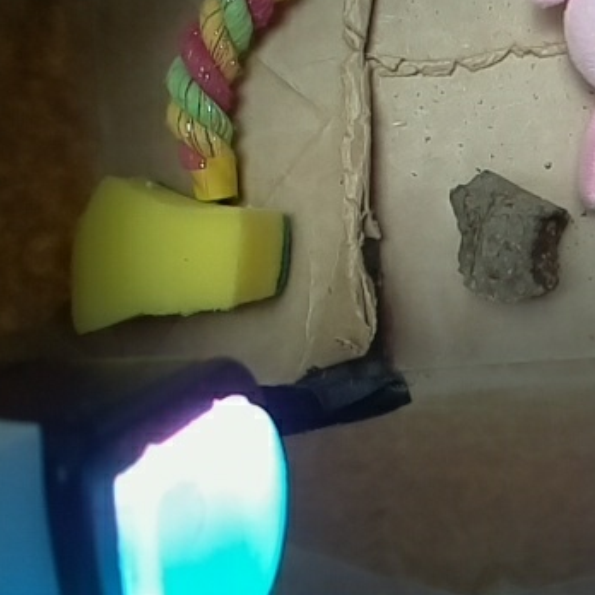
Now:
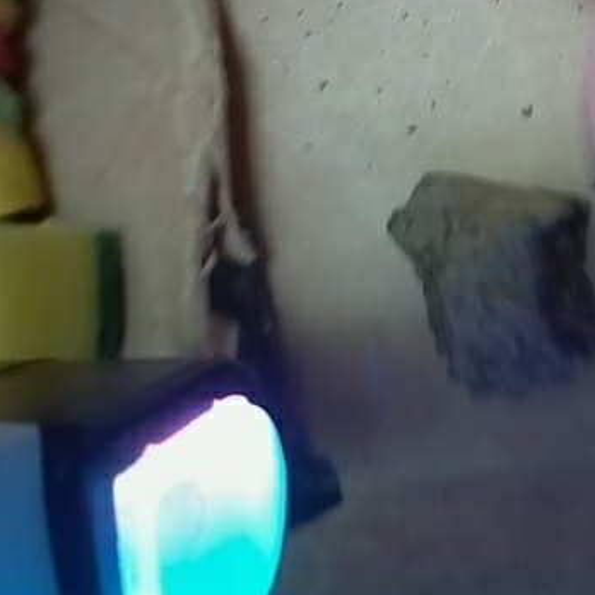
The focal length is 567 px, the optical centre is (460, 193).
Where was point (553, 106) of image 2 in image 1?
[563, 164]
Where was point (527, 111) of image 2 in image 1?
[547, 166]
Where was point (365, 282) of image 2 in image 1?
[442, 259]
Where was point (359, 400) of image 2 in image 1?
[431, 331]
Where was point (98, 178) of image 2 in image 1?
[280, 181]
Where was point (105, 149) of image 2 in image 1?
[287, 164]
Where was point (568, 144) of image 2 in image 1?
[570, 187]
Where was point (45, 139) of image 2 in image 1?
[246, 153]
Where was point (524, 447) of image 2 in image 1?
[530, 366]
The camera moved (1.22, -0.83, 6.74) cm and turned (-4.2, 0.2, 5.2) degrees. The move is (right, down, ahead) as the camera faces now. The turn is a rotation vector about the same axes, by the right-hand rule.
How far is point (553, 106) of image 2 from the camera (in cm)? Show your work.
Match in image 1: (563, 164)
Lens distortion: small
Corrected for the turn = (563, 164) rotated by (4.2, -0.2, -5.2) degrees = (557, 113)
Disparity in y = 113 - 106 = 7 px, too small to triangulate
Depth ≈ 9.6 cm
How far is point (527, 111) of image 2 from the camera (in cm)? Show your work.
Match in image 1: (547, 166)
Lens distortion: small
Corrected for the turn = (547, 166) rotated by (4.2, -0.2, -5.2) degrees = (541, 116)
Disparity in x = 541 - 527 = 14 px
Pixels from centre = 541 - 460 = 81 px
Depth = (focal length × move right - pixels from centre × move ahead) / disparity = (567 × 1.22 - 81 × 6.74) / 14 = (691.74 - 545.94) / 14 = 145.8 / 14 = 10.4 cm
